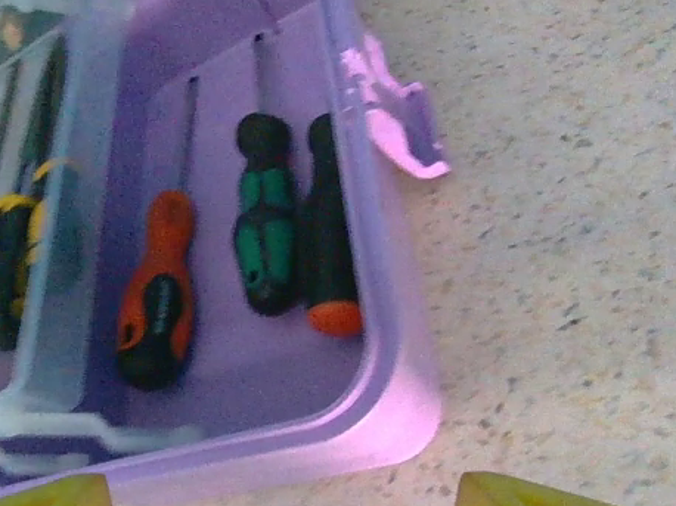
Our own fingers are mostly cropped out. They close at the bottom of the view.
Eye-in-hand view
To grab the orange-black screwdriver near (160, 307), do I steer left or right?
Left.
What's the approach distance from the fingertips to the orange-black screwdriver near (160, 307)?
0.15m.
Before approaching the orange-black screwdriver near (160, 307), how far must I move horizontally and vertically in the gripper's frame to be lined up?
0.05m left and 0.04m down.
